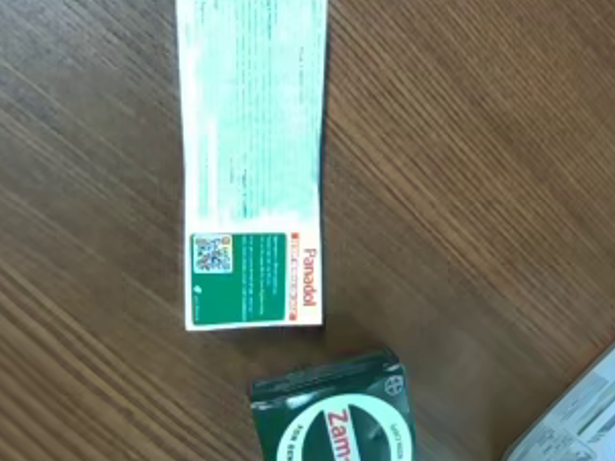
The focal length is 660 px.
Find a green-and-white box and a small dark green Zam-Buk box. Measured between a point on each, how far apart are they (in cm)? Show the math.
Green-and-white box: pixel (251, 21), depth ≈ 21.9 cm
Small dark green Zam-Buk box: pixel (332, 417), depth ≈ 25.8 cm
Offset in the image plane ≈ 14.0 cm
Depth offset = 25.8 - 21.9 = 3.9 cm
Distance = √(offset in the image plane² + depth offset²) = √(14.0² + 3.9²) = 14.5 cm
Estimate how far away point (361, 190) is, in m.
0.268
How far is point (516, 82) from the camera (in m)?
0.269
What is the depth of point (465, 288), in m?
0.285
